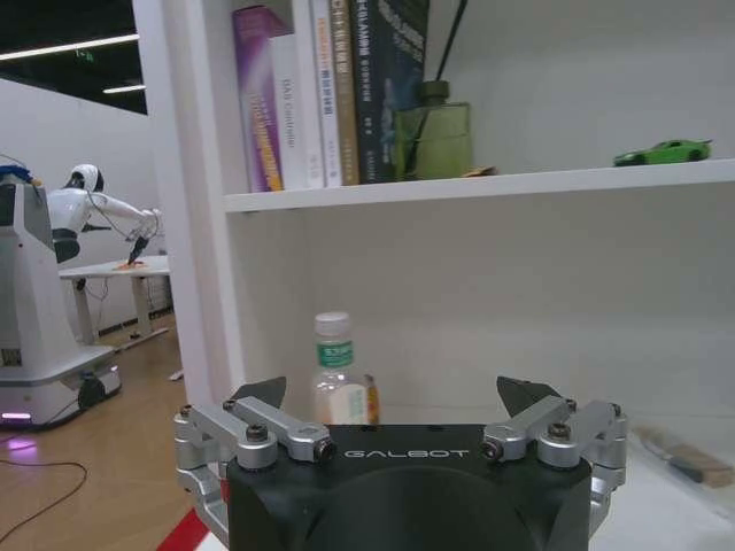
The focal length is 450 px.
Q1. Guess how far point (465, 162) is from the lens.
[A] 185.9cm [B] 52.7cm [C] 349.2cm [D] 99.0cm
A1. B

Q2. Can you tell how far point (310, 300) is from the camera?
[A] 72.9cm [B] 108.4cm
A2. A

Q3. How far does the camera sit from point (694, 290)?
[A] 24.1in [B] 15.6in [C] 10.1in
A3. A

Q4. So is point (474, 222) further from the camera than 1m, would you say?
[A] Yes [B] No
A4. B

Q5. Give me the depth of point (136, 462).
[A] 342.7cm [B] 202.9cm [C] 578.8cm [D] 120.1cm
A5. B

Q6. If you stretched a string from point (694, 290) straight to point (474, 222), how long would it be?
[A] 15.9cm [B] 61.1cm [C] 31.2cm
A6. C

